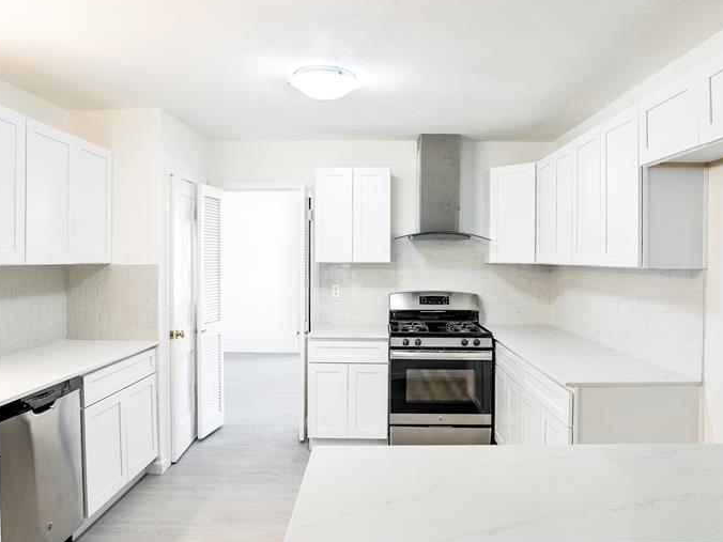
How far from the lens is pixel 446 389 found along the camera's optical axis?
367 centimetres

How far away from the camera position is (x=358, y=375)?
12.2ft

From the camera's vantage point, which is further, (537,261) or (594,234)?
(537,261)

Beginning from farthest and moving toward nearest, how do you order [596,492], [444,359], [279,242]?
[279,242] → [444,359] → [596,492]

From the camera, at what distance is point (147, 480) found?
331 cm

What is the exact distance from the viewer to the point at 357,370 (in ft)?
12.2

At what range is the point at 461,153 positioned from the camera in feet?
13.9

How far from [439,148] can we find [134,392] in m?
2.86

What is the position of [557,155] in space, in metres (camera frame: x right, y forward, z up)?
(1.32, 3.27, 0.77)

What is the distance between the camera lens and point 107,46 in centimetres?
239

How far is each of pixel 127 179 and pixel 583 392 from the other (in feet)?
10.2

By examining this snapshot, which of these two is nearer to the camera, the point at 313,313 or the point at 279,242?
the point at 313,313

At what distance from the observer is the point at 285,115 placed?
3.51 m

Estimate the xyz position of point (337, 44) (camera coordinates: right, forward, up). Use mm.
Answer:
(-109, 2312, 1056)

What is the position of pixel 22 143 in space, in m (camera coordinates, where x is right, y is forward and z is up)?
(-1.71, 2.55, 0.64)

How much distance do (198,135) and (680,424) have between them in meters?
3.83

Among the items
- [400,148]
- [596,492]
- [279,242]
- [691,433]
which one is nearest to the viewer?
[596,492]

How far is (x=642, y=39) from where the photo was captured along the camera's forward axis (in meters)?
2.22

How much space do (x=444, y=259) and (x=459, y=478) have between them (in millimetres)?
3155

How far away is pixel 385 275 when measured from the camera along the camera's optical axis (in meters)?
4.28

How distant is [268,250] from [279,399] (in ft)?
9.71

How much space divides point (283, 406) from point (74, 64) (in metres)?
3.46
